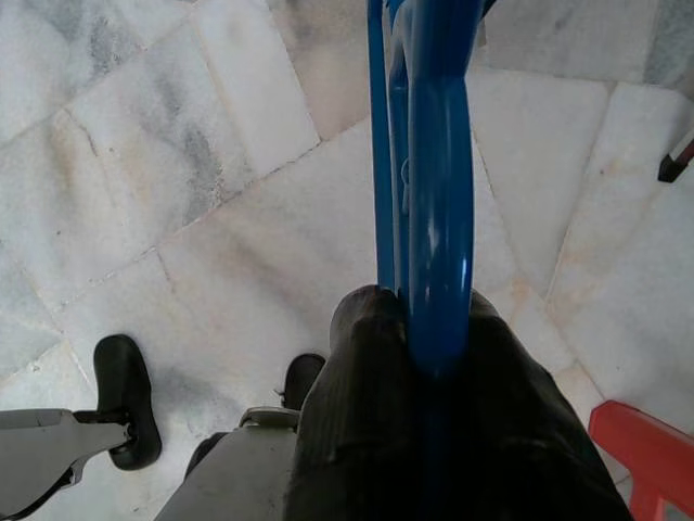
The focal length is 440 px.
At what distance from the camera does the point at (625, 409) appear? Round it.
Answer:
24 inches
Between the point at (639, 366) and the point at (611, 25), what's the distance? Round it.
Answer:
21 inches
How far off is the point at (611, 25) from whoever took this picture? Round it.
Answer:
27 inches
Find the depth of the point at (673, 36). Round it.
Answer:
26 inches
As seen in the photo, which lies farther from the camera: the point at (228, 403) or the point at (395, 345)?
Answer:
the point at (228, 403)
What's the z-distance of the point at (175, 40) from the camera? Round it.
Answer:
27 inches
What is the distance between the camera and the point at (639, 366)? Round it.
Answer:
26 inches
